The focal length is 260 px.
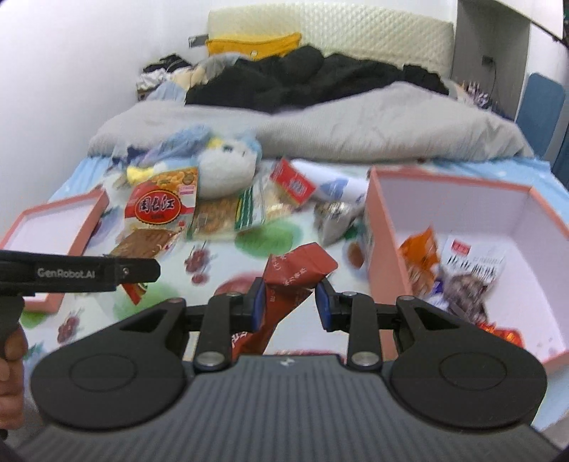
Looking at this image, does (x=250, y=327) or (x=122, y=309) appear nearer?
(x=250, y=327)

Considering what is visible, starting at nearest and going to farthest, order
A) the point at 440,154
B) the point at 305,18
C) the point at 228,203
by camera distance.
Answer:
1. the point at 228,203
2. the point at 440,154
3. the point at 305,18

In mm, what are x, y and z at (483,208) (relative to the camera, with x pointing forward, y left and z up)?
(370, -342, 20)

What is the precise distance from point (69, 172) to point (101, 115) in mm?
424

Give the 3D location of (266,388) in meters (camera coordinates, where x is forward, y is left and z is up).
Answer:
(0.047, 0.005, -0.035)

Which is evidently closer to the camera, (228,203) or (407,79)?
(228,203)

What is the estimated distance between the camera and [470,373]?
4.3 cm

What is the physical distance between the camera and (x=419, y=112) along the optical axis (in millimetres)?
644

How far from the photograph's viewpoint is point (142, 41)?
138.5 centimetres

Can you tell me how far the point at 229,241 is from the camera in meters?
0.419

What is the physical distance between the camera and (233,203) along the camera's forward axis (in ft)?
1.512

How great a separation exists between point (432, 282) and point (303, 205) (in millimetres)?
279

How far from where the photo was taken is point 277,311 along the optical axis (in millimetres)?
135

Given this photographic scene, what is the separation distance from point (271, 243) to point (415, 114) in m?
0.552

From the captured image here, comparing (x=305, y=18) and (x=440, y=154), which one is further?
(x=305, y=18)

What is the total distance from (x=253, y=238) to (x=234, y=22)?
5.987 feet

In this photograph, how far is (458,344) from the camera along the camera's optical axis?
0.176 feet

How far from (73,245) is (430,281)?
0.557 m

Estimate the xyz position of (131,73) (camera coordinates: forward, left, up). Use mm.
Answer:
(1398, 1101, 1031)

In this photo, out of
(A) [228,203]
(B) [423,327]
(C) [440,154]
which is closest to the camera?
(B) [423,327]

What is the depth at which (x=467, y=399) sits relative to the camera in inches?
1.41

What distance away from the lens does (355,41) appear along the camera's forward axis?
4.882 feet

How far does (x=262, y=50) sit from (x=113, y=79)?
3.312 feet
